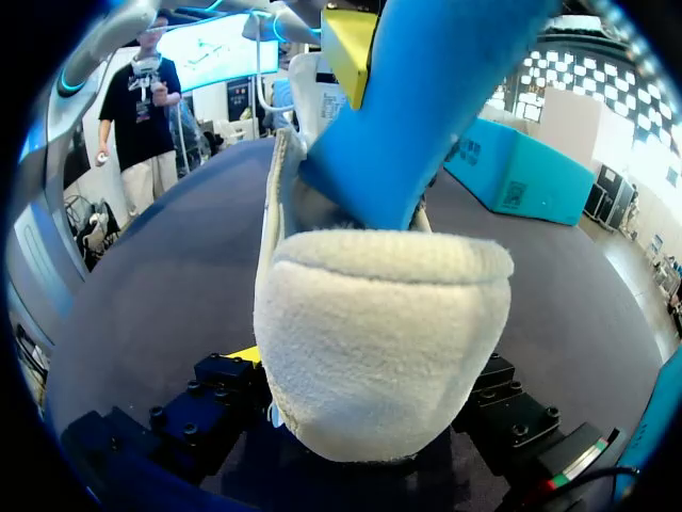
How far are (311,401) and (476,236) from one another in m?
0.267

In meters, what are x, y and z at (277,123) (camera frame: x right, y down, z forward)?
(-1.069, -1.892, 2.499)

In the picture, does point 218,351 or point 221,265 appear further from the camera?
point 221,265

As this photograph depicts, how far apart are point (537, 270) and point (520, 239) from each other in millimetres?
65

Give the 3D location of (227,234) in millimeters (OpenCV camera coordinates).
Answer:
(-151, -33, 232)

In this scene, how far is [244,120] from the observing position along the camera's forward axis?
3336 mm

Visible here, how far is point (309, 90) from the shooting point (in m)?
0.126

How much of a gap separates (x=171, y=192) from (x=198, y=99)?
12.593ft

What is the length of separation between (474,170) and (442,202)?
111 millimetres

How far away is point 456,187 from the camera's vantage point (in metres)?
0.375

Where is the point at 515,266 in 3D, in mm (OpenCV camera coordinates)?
(183, 5, 211)

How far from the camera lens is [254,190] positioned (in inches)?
12.83

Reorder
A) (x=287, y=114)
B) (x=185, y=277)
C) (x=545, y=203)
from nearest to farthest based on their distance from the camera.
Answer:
(x=185, y=277) < (x=545, y=203) < (x=287, y=114)

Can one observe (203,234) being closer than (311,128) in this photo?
No

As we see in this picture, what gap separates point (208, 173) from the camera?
1.366 feet

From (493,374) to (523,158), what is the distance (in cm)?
33.2

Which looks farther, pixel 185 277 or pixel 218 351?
pixel 185 277

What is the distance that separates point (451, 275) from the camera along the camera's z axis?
1.78 inches

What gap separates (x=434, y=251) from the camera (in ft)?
0.149

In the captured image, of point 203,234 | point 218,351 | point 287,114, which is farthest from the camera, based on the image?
point 287,114

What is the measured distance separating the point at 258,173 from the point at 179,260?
0.856ft

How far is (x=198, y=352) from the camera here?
0.123m

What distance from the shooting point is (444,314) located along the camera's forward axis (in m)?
0.045
